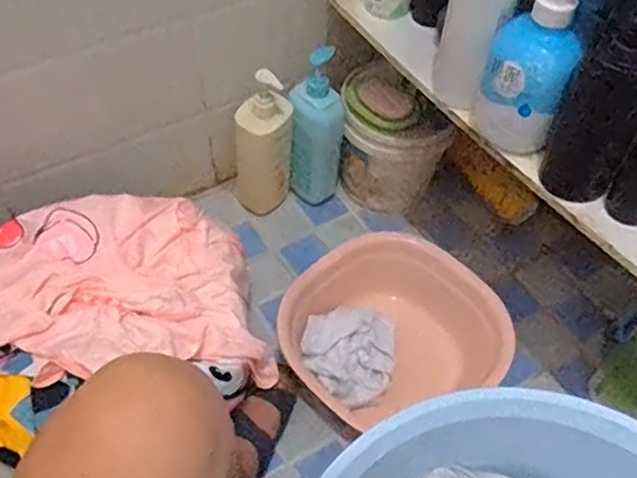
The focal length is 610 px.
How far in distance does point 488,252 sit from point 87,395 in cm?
78.3

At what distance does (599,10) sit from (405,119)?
1.195 ft

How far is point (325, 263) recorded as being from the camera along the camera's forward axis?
83.5cm

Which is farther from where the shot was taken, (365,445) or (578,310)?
(578,310)

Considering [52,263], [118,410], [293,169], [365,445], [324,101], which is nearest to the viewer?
[118,410]

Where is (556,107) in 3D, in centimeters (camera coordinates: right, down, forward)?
(22.8, -12.6, 59.9)

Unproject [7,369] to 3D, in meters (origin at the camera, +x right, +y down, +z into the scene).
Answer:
(-0.331, 0.139, 0.643)

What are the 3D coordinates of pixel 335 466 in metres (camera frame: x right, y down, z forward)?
(0.014, 0.177, 0.465)

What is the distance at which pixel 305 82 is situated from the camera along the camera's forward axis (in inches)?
35.46

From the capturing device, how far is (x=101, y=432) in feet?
1.070

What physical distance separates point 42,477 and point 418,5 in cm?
68.2

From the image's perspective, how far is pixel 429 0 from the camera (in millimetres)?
770

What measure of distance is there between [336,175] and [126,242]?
376 millimetres

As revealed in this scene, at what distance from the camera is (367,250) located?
33.12 inches

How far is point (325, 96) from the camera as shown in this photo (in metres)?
0.901

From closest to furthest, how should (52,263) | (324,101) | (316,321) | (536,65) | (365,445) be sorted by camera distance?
(365,445), (536,65), (52,263), (316,321), (324,101)

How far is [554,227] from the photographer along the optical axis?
3.200 feet

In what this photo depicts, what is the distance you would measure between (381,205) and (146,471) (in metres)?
0.783

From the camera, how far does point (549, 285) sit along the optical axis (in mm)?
962

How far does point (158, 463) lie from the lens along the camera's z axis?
0.331 m

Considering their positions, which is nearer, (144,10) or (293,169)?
(144,10)

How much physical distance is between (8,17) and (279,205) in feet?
1.554

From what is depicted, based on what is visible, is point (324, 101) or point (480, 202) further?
point (480, 202)
